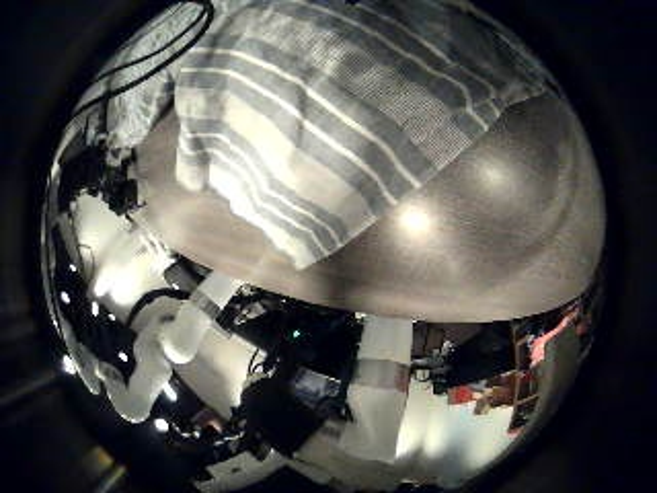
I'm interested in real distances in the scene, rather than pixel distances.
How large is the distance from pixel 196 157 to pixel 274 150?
0.219 feet

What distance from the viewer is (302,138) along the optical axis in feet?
0.24

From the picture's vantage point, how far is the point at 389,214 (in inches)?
3.68

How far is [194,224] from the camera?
0.634 ft

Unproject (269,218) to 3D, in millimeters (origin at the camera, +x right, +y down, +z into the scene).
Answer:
(-41, -19, 116)

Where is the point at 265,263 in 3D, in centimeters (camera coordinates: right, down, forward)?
(-7.0, 2.6, 18.2)

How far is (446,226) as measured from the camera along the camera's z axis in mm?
83

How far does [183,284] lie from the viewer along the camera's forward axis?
1.19 meters

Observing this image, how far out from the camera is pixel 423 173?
64mm

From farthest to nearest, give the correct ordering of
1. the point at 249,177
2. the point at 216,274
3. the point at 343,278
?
the point at 216,274
the point at 343,278
the point at 249,177

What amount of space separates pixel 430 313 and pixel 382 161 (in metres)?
0.17

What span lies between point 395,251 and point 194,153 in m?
0.17

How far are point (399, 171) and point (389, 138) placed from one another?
1.7 centimetres

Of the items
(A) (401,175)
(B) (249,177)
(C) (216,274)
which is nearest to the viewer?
(A) (401,175)

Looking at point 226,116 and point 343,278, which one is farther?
point 343,278

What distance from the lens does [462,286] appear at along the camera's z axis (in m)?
0.10

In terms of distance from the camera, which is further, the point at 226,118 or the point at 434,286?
the point at 434,286

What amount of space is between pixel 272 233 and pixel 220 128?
91 millimetres

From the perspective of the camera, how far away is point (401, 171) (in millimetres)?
68

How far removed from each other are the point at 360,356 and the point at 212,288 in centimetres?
40.1

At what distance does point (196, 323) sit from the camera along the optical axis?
0.29m

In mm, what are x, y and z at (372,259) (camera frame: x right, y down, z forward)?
(40, 14, 122)

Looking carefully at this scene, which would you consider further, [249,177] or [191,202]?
[191,202]
